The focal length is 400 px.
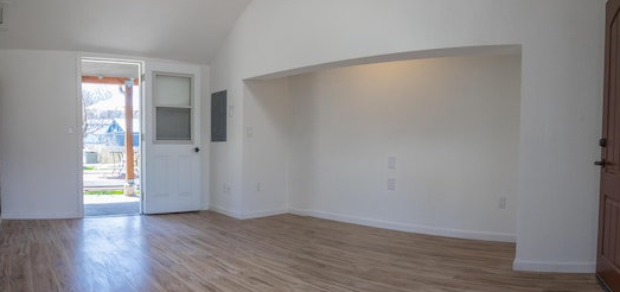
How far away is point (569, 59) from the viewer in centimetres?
295

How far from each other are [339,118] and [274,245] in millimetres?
2057

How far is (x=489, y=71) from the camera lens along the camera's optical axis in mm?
4135

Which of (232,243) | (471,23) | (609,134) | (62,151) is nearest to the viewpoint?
(609,134)

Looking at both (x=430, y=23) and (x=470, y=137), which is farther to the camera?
(x=470, y=137)

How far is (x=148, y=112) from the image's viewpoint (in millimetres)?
5705

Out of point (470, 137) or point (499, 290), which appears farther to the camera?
point (470, 137)

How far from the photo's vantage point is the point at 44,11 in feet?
15.8

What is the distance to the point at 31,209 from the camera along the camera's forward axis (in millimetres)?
5381

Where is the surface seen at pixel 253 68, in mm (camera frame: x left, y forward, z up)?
(733, 5240, 1009)

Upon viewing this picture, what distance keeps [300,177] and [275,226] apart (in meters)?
1.02

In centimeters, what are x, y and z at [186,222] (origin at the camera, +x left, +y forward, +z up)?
(158, 520, -98)

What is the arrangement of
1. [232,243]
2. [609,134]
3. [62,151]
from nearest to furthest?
[609,134]
[232,243]
[62,151]

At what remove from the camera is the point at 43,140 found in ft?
17.7

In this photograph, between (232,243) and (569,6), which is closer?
(569,6)

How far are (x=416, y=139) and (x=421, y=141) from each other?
0.06 m

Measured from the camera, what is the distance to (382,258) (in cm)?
354

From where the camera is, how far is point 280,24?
4.87m

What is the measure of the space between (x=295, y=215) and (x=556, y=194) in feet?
11.4

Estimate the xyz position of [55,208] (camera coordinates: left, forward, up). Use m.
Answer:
(3.37, 5.45, -0.83)

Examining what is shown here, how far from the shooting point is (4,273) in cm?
314

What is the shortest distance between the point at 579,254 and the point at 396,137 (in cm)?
230

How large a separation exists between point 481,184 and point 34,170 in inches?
218
